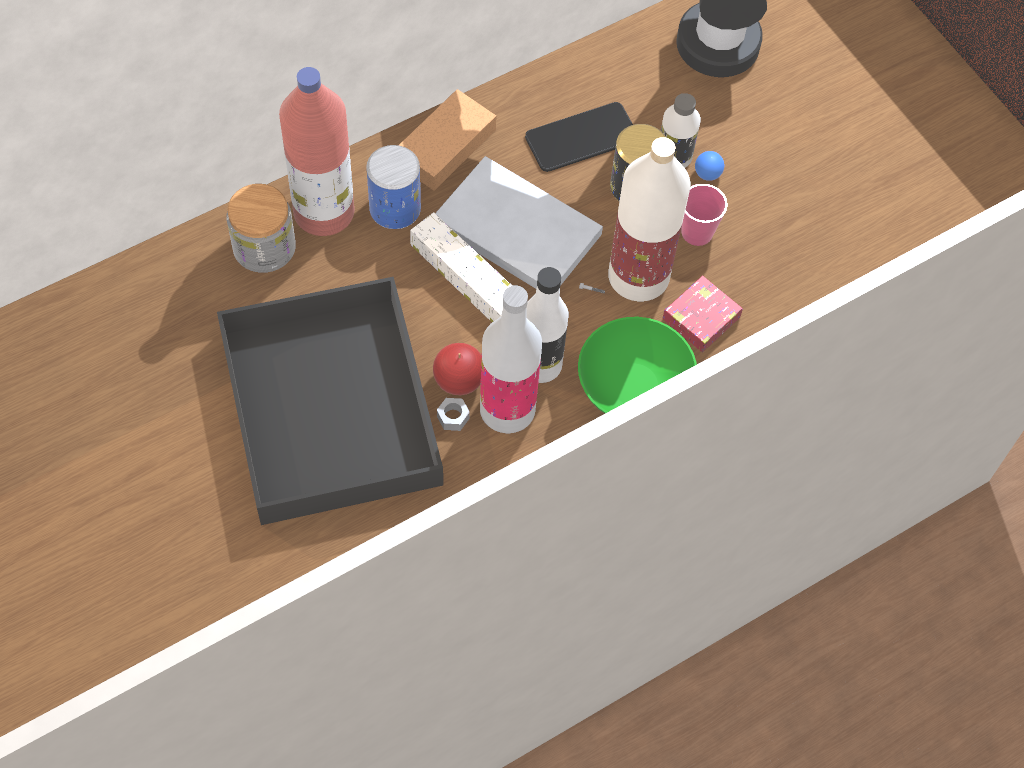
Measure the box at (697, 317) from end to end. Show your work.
True size: about 8.8 cm
Edge pixels: (681, 334), (723, 292)
Size in pixels = sqrt((723 - 681)^2 + (334 - 292)^2) = 59 px
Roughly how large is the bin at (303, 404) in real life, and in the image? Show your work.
True size: about 24.9 cm
Edge pixels: (239, 418), (420, 381)
Size in pixels = sqrt((420 - 239)^2 + (418 - 381)^2) = 185 px
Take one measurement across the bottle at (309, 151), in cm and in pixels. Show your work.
True size: about 8.4 cm
Edge pixels: (285, 154), (348, 148)
Size in pixels = sqrt((348 - 285)^2 + (154 - 148)^2) = 63 px
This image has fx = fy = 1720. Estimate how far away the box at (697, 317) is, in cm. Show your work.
Distance = focal length * true size / size in pixels = 1720 * 8.8 / 59 = 256.5 cm
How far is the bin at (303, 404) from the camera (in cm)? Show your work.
Distance = focal length * true size / size in pixels = 1720 * 24.9 / 185 = 231.5 cm
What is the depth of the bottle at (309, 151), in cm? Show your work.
Distance = focal length * true size / size in pixels = 1720 * 8.4 / 63 = 229.3 cm
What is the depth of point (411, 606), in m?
2.00
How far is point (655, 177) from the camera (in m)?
2.19
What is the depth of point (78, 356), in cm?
235.1
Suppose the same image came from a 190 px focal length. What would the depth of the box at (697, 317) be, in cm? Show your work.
Distance = focal length * true size / size in pixels = 190 * 8.8 / 59 = 28.3 cm
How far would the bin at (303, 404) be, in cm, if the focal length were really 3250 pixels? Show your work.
Distance = focal length * true size / size in pixels = 3250 * 24.9 / 185 = 437.4 cm
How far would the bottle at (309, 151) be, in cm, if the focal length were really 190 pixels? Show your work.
Distance = focal length * true size / size in pixels = 190 * 8.4 / 63 = 25.3 cm
